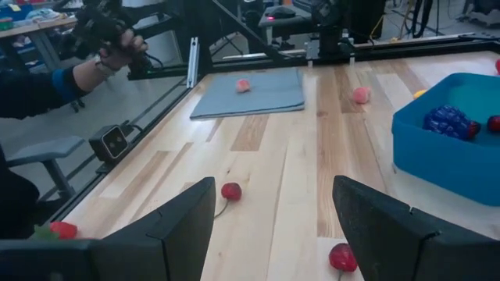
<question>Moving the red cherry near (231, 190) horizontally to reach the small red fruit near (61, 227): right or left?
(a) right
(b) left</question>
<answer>(b)</answer>
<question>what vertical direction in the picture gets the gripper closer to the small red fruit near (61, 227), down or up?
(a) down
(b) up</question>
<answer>(a)</answer>
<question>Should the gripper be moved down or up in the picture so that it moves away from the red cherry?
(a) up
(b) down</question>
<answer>(a)</answer>
